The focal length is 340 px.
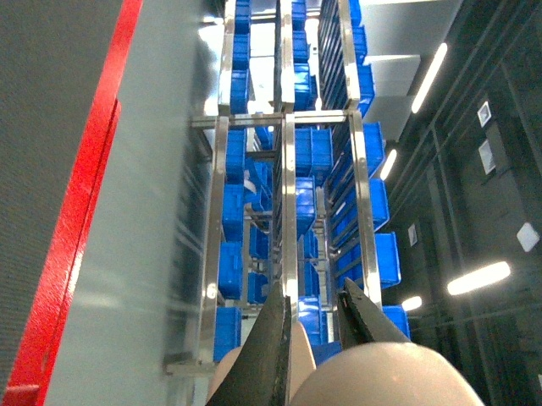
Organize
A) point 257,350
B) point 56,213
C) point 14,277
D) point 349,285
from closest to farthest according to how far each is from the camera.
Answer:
point 257,350 → point 349,285 → point 14,277 → point 56,213

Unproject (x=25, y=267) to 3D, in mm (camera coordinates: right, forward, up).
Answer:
(-140, 184, -31)

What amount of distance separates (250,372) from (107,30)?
12.24 inches

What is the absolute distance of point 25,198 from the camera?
0.616ft

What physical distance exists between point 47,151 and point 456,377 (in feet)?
0.78

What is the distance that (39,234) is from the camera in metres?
0.20

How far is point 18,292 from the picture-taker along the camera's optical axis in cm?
18.0

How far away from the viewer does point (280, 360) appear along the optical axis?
0.235 ft

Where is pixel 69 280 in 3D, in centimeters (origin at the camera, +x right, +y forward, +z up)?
(-13.7, 21.8, -4.5)

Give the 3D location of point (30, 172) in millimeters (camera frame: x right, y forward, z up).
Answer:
(-143, 192, 22)

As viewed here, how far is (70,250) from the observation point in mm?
220

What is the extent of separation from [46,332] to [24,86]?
0.15 metres

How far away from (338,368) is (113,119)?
1.015ft

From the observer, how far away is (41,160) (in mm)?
202

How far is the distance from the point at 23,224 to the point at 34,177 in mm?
29

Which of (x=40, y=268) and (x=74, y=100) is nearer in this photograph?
(x=40, y=268)

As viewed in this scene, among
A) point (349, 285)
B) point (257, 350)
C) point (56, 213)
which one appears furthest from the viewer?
point (56, 213)

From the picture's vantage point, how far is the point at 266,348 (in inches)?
2.87

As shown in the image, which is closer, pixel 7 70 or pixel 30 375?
pixel 7 70

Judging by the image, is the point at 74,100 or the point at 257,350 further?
the point at 74,100

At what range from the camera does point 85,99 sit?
9.67 inches

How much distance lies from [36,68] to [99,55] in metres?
0.07

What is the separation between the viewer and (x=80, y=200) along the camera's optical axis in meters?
0.24
